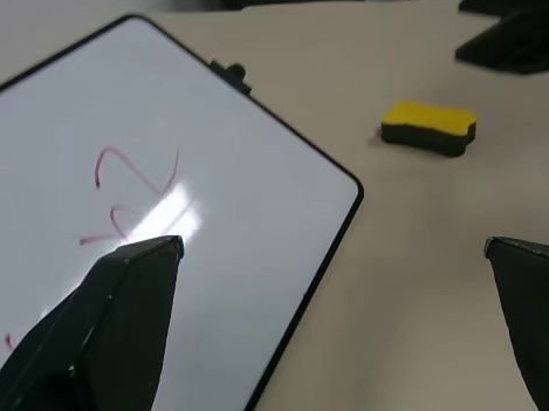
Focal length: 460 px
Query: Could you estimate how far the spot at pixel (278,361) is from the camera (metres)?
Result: 0.290 metres
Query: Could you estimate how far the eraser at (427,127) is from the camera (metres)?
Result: 0.398 metres
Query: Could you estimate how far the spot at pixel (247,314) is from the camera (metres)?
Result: 0.297 metres
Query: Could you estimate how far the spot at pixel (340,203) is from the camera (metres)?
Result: 0.378 metres
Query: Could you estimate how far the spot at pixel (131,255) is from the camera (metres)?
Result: 0.081 metres
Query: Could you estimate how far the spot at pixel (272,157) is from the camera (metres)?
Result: 0.371 metres
